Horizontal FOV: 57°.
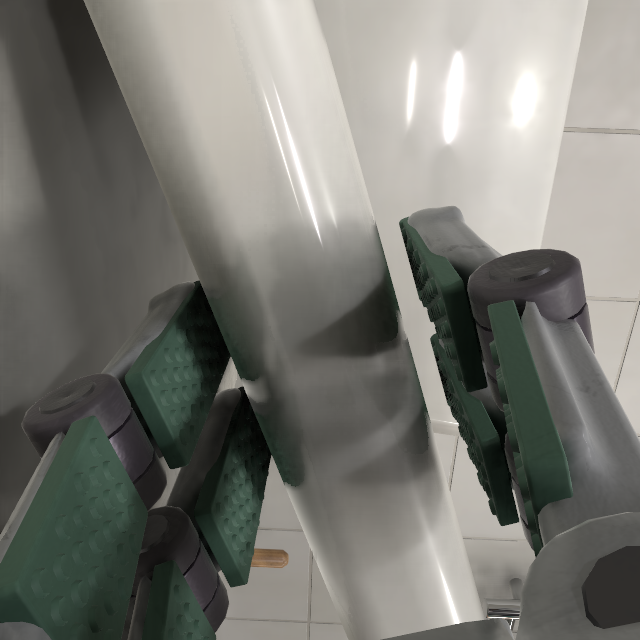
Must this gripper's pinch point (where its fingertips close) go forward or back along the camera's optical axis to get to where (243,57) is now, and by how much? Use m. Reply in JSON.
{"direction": "back", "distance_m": 0.041}

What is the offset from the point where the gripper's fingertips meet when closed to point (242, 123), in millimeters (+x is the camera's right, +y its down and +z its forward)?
(-15, -43, -38)

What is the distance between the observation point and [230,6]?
0.278ft

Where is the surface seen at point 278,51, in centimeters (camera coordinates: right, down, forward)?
(-0.6, -4.0, 8.8)

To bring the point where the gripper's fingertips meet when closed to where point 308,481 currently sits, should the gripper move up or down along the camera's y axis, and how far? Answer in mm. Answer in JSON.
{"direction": "down", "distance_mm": 21}

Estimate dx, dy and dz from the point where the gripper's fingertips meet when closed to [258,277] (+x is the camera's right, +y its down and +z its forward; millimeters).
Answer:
(-13, -20, -28)

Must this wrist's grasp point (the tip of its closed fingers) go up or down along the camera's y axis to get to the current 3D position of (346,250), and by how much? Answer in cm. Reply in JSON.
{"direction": "up", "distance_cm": 2.5}

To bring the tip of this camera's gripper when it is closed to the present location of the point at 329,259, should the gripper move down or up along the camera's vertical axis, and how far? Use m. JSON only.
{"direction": "up", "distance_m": 0.023}

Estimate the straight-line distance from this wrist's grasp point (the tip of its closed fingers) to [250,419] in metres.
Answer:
0.028

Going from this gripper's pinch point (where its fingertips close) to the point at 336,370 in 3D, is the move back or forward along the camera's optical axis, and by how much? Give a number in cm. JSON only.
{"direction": "back", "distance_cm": 2.1}

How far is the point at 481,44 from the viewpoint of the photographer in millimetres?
437

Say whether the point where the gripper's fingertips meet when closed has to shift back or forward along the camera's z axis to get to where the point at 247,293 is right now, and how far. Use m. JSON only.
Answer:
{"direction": "back", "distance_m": 0.026}

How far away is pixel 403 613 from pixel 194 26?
0.411ft

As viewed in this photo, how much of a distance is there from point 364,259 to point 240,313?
0.024m

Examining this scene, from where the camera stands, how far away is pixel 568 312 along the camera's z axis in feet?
0.261

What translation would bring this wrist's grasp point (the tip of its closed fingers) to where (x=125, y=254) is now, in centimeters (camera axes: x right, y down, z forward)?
(-5.7, -3.1, 3.6)

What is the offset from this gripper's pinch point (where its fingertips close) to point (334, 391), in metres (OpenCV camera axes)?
(0.000, 0.001, -0.019)

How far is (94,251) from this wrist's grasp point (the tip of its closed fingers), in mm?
66

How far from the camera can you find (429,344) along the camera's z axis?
1.772ft
